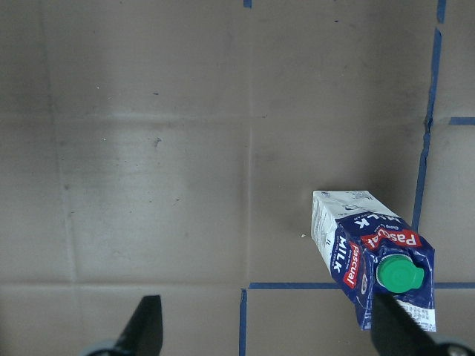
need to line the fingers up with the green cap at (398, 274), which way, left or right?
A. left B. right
B
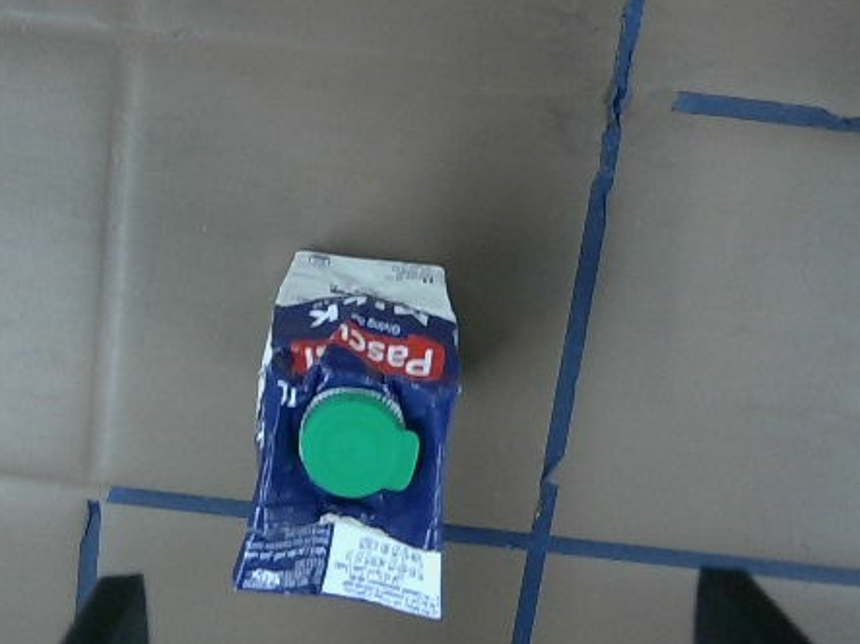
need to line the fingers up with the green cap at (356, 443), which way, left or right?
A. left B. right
A
